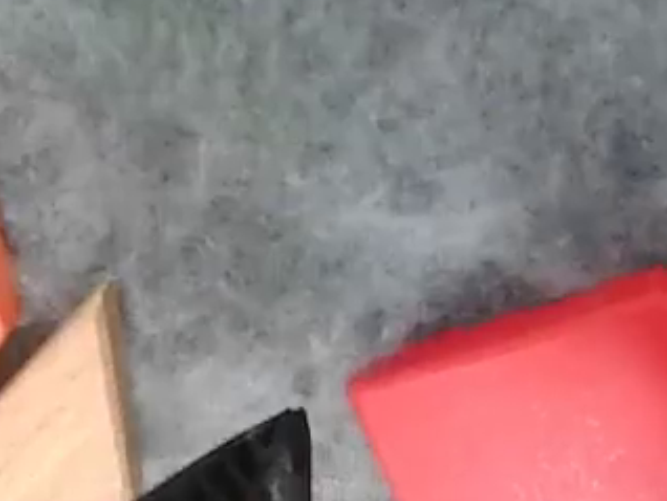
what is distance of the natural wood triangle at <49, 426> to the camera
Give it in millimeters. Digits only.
133
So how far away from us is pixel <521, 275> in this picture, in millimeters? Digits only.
121
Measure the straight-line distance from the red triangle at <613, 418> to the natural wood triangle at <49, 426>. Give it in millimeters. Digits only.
76
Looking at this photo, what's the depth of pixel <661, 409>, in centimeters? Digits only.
11.2
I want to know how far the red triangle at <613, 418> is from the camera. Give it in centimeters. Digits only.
11.3
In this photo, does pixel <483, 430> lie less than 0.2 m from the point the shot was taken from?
Yes.
